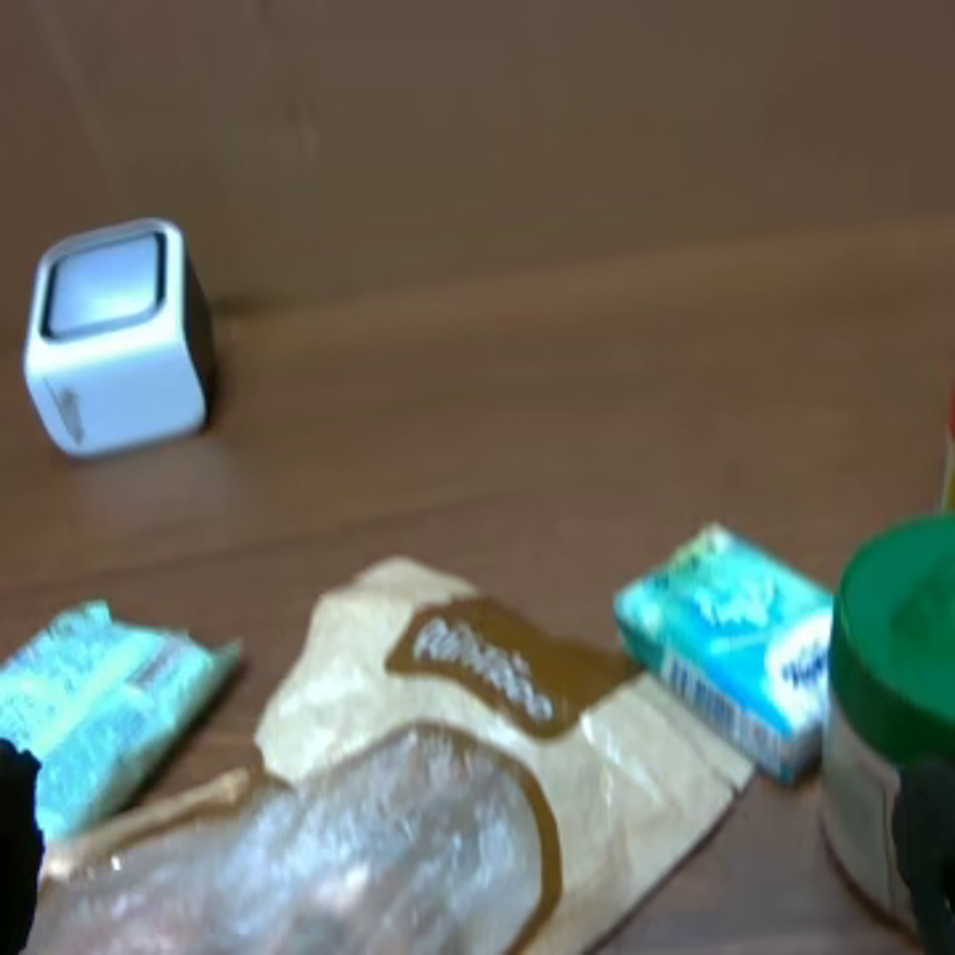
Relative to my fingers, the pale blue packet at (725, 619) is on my right.
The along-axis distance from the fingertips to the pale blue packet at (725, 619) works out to 0.15 meters.
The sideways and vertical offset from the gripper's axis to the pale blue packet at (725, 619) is 0.07 meters to the right and 0.08 meters down.
